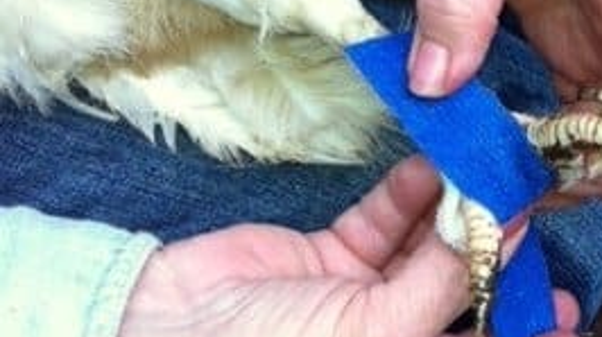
Input: I want to know how far the blue vet wrap is from the camera.
Output: The blue vet wrap sits about 0.816 m away.
Input: how far away is the point at [141, 331] from the camera in this shot
Output: Roughly 0.825 m.
Input: How far off is the point at [96, 200] from whoever took this picture?
Output: Around 0.908 m.
Input: What's the depth of the point at [23, 195] in this frame?
Output: The point at [23, 195] sits about 0.905 m away.
